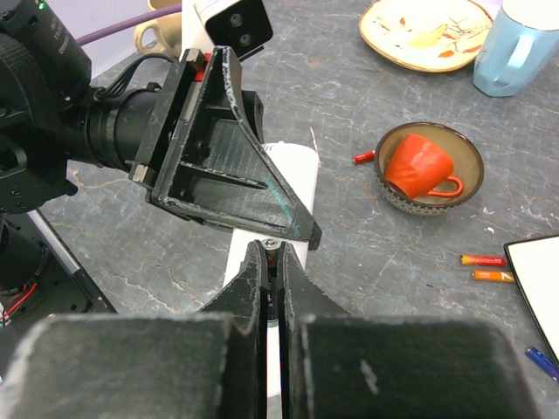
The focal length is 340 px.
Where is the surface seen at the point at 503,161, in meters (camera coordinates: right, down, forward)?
(0.284, -0.061, 0.426)

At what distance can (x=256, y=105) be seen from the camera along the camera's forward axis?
23.9 cm

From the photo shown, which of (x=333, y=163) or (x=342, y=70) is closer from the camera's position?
(x=333, y=163)

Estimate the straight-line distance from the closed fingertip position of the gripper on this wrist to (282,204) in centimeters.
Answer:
3.9

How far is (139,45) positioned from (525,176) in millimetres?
557

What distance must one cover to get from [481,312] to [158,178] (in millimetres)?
335

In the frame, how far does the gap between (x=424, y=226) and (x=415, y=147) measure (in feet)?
0.306

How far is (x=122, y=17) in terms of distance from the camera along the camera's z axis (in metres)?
0.592

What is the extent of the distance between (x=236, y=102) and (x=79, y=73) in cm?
10.2

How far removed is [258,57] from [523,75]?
37.5cm

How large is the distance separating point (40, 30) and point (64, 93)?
0.036 metres

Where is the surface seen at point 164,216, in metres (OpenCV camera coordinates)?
(-0.140, 0.008, 0.423)

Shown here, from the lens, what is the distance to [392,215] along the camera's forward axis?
1.315ft

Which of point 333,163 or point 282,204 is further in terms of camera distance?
point 333,163

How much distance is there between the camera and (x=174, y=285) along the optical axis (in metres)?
0.378

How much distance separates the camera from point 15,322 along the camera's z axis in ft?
1.172

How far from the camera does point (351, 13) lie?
59.7 cm

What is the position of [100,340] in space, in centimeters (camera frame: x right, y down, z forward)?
(-1.7, 1.3, 3.3)

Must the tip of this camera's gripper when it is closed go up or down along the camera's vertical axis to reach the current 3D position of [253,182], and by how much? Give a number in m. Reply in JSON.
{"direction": "up", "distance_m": 0.033}

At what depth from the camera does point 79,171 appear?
467 mm

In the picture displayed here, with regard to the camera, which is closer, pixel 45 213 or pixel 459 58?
pixel 45 213

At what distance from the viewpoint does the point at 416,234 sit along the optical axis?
38.7 centimetres

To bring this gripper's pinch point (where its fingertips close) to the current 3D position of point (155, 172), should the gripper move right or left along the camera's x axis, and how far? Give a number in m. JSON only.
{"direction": "left", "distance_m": 0.064}

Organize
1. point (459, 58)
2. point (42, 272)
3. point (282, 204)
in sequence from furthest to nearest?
point (459, 58), point (42, 272), point (282, 204)

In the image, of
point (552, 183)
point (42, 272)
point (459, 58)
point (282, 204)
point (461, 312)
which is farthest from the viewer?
point (459, 58)

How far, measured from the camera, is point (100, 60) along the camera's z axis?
22.87 inches

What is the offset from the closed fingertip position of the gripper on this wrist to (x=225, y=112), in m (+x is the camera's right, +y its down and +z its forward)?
(-0.028, -0.075, 0.049)
